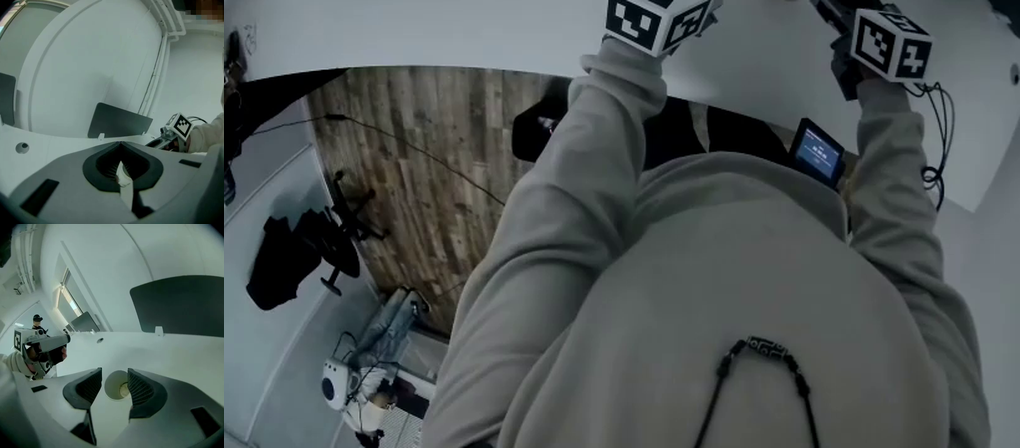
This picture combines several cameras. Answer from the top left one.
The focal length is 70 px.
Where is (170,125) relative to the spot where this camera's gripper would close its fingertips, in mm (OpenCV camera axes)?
(150, -12, 42)

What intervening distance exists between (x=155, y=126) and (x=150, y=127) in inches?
3.28

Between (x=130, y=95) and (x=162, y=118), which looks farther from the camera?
(x=162, y=118)

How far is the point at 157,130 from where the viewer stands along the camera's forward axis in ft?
2.85

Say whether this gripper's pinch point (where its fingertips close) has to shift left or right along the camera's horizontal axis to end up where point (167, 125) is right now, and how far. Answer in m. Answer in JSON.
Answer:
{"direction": "right", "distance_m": 0.168}

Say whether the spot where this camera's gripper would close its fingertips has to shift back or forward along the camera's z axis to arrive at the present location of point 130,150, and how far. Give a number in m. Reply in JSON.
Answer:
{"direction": "back", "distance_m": 0.033}

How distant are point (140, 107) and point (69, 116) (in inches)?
30.88

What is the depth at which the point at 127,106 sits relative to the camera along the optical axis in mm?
671

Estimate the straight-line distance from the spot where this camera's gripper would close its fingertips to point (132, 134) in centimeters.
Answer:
64.6

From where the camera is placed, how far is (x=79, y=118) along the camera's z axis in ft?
1.45

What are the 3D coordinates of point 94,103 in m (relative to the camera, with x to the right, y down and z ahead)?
(-0.127, -0.064, 0.466)

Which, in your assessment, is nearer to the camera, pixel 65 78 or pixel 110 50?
pixel 65 78

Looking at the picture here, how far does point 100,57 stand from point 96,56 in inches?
1.24

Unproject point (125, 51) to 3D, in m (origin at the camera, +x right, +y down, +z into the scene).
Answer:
(0.099, -0.528, 0.442)

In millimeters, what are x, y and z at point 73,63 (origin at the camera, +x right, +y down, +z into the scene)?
(-230, -280, 310)

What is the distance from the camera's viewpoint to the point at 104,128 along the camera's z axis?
0.43 metres

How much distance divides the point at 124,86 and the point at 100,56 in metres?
0.32

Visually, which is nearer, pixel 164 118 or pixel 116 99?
pixel 116 99

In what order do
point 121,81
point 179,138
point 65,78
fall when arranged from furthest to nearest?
point 121,81
point 65,78
point 179,138

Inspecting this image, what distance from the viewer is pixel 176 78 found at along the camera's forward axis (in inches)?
27.83

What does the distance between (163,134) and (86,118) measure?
0.46 m

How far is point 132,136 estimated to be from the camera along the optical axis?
66.7 centimetres

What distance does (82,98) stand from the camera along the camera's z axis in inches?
16.29

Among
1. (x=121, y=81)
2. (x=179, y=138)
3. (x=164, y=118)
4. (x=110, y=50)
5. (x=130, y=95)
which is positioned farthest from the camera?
(x=164, y=118)

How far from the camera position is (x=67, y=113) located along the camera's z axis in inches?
15.39

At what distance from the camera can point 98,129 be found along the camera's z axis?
411 millimetres

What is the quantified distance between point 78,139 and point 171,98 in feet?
4.13
